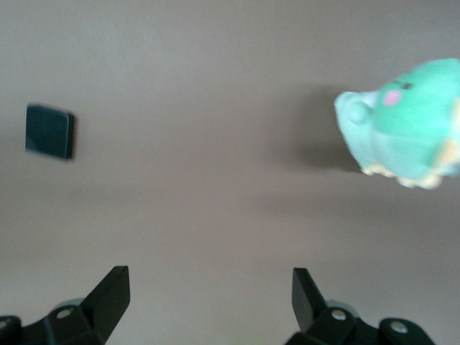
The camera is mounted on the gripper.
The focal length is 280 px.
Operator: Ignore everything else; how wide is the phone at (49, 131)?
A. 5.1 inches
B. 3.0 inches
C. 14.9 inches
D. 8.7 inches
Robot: B.
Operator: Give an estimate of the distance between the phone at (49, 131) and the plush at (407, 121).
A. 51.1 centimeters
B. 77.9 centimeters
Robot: A.
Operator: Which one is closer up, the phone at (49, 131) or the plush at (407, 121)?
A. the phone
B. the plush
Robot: B.
